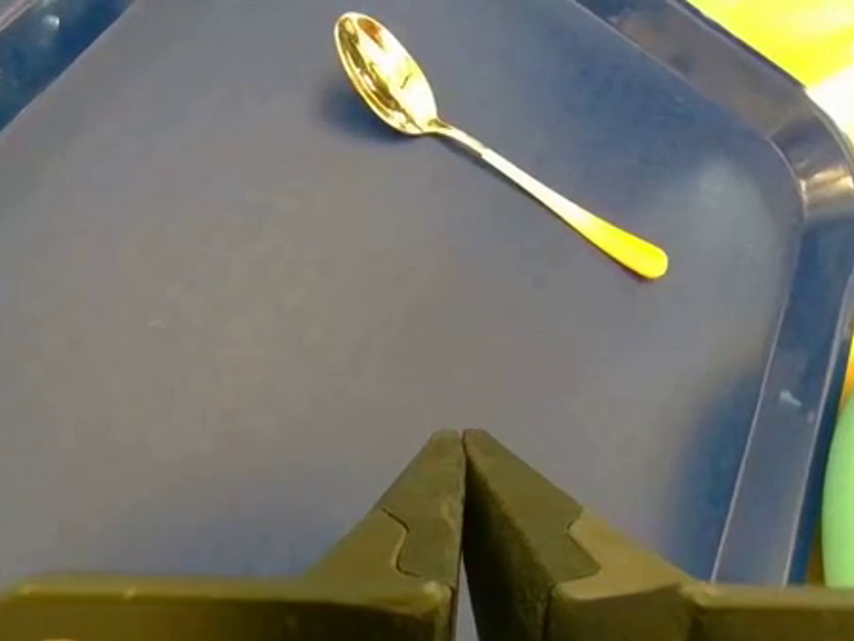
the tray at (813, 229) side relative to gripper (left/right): Right.
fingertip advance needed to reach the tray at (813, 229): 206 mm.
